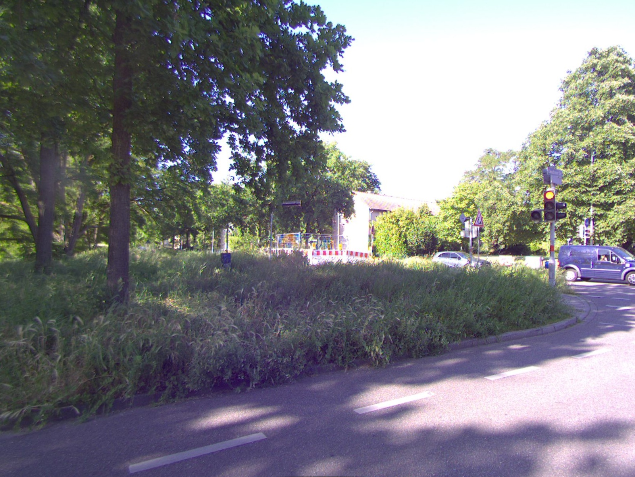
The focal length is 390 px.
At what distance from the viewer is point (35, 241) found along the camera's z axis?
12142mm

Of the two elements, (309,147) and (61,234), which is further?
(61,234)

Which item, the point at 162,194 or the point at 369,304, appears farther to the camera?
the point at 162,194

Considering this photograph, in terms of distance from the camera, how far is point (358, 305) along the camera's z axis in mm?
6822

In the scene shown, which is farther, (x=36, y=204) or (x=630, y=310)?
(x=36, y=204)

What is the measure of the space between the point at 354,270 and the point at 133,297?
15.0 ft

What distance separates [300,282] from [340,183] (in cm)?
2501

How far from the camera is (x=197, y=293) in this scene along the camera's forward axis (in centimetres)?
755

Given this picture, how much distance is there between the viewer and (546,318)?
781 centimetres

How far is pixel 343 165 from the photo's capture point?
105ft

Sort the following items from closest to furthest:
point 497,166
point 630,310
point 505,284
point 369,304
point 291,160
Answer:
point 369,304
point 291,160
point 505,284
point 630,310
point 497,166

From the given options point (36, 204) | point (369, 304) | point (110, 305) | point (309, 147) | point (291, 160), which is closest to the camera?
point (110, 305)

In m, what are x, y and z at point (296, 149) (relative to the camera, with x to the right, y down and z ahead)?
(-0.33, -1.31, 6.05)

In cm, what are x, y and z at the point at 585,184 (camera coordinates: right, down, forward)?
(2091, -406, 3011)

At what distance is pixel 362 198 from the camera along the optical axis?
59109 mm

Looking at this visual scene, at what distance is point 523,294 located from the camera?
793 centimetres

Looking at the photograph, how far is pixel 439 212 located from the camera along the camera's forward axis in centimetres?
4160

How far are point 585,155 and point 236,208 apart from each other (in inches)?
1241

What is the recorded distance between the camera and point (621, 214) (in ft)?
82.6

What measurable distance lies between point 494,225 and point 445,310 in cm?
2899

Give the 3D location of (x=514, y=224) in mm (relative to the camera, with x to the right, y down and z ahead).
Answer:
(16307, -1081, 32014)

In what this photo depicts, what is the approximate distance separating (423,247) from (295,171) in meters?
41.0

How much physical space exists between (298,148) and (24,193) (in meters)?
23.5
